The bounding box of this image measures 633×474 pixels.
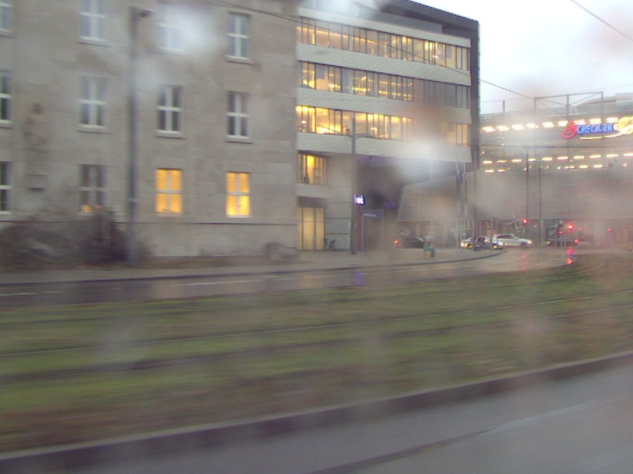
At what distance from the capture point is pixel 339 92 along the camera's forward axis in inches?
2267

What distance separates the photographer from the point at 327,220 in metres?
59.8

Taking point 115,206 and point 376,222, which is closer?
point 115,206

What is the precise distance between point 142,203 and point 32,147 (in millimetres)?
4894

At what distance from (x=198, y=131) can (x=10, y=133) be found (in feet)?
25.4

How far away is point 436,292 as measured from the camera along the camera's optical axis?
14538 millimetres

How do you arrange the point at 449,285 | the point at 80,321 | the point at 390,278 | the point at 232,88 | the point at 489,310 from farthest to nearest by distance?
the point at 232,88
the point at 390,278
the point at 449,285
the point at 489,310
the point at 80,321

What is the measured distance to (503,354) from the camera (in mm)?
7251

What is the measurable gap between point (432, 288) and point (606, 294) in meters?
3.62

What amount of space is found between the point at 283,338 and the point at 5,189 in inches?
1059

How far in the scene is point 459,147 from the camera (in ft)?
214

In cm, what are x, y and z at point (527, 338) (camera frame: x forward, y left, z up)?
(821, -255, -119)

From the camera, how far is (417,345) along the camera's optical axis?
7.61 m

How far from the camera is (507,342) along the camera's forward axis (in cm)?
796

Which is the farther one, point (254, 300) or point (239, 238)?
point (239, 238)

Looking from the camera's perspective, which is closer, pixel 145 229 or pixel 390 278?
pixel 390 278

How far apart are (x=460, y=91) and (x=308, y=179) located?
19788 millimetres

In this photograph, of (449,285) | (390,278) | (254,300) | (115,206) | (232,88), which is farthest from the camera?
(232,88)

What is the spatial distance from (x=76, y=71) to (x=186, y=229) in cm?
779

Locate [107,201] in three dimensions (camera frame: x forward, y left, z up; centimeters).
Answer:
(2675, 871, 140)

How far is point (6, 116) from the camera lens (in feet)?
82.8

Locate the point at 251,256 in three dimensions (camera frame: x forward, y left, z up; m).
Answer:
(27.16, 2.74, -0.76)

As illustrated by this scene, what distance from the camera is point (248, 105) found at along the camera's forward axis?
98.2 feet
